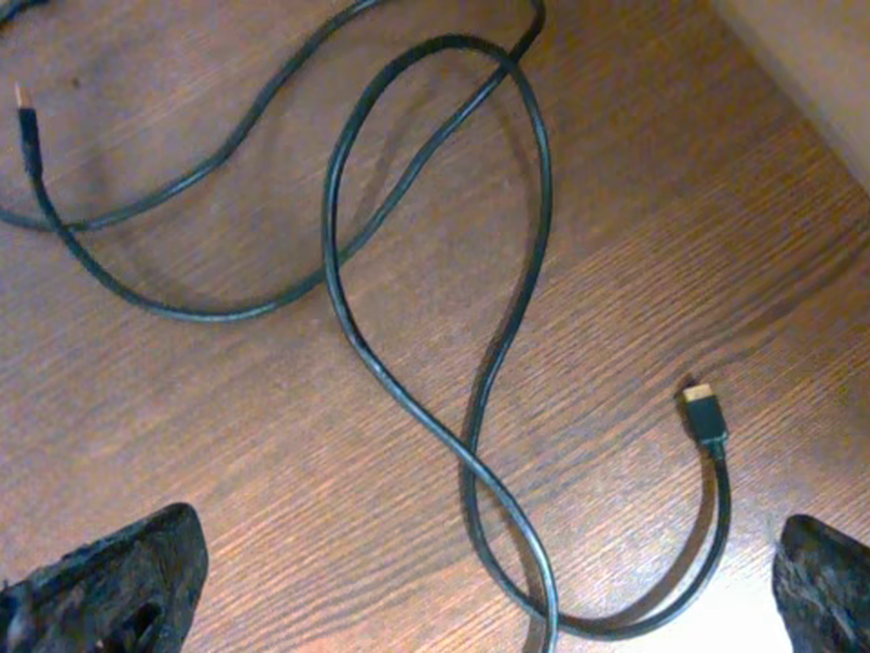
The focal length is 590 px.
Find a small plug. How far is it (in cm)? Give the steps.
Pixel: (700, 399)
Opposite edges: (697, 384), (715, 458)
Span in the image = √((715 − 697)² + (458 − 384)²) = 76 px
Actual span ≈ 3.6 cm
Distance from the camera = focal length × actual span / span in the image = 590 × 3.6 / 76 = 27.9 cm
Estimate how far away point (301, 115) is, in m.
0.312
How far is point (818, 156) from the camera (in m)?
0.310
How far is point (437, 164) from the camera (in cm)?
30.8
